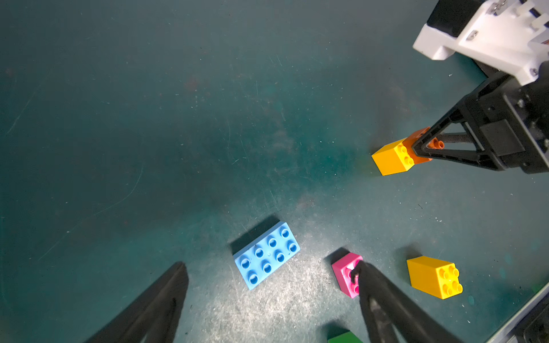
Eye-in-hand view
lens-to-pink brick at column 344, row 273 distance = 212 mm
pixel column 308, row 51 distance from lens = 275 mm
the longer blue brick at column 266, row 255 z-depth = 190 mm
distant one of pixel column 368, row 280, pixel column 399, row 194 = pixel column 399, row 194
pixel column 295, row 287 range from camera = 211 mm
